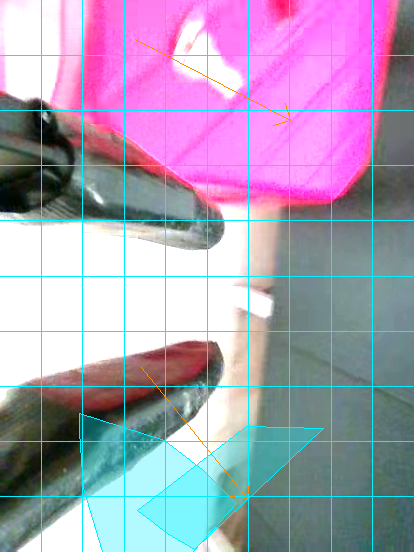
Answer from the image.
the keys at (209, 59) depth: 23 centimeters
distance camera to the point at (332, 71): 31 centimeters
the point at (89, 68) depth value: 19 centimeters
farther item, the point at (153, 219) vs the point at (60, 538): The point at (60, 538)
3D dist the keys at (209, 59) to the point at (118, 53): 6 centimeters
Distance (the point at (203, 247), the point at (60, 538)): 98 centimeters
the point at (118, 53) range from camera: 20 centimeters
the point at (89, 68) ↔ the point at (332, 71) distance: 22 centimeters
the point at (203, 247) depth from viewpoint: 9 centimeters
